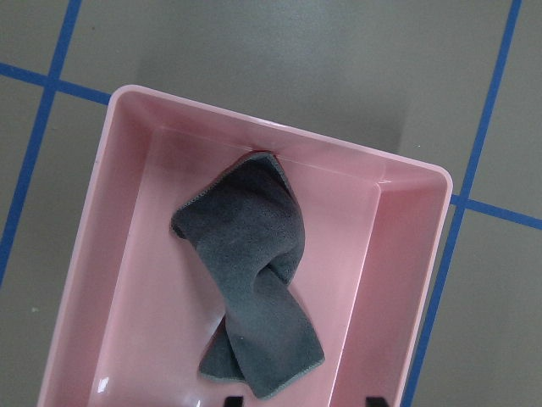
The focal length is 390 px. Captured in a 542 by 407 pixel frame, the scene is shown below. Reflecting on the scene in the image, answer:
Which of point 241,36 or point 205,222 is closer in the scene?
point 205,222

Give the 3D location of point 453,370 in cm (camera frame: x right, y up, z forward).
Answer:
(18.8, -17.4, 40.4)

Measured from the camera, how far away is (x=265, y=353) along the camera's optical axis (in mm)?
341

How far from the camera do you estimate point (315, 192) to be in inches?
14.83

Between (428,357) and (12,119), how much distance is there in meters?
0.455

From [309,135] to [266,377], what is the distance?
219 millimetres

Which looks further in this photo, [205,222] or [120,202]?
[205,222]

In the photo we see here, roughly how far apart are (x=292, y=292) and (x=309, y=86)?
0.647ft

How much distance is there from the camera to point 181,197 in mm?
361

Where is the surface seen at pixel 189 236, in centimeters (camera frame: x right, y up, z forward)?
(-7.0, -2.9, 32.9)

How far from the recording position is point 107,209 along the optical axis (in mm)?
286

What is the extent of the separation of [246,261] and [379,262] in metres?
0.128

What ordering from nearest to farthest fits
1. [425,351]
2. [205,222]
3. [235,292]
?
[235,292] → [205,222] → [425,351]

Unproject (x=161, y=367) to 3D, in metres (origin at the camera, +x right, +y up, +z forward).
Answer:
(-0.102, -0.153, 0.362)

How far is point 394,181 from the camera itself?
1.152ft

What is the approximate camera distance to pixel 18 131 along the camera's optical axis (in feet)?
1.126

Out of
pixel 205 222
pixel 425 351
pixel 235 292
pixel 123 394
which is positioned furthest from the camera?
pixel 425 351

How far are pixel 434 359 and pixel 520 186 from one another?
19.9 cm

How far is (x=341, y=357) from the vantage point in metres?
0.382

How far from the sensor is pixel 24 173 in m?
0.345

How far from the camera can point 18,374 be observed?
0.348 metres

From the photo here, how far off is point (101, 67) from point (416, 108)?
0.983 ft

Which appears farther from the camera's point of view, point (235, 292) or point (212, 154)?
point (212, 154)
